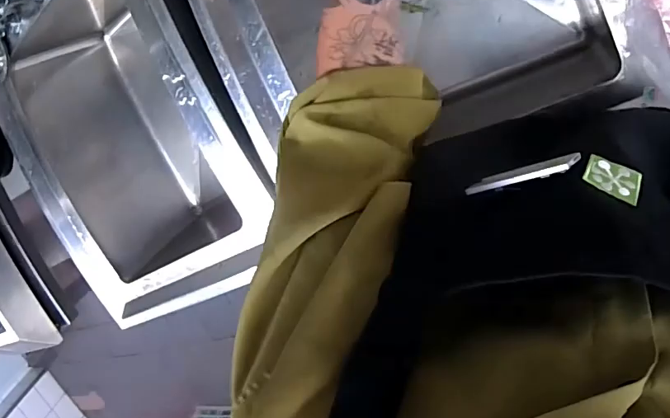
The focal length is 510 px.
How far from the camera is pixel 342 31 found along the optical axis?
35.2 cm

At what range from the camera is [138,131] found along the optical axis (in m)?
1.049

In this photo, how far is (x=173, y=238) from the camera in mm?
974

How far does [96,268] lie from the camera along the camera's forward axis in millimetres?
855

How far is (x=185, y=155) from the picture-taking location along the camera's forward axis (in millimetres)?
1031

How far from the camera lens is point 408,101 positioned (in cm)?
38.3

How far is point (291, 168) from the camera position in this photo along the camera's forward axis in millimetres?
356

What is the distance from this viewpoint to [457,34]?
76.8 centimetres
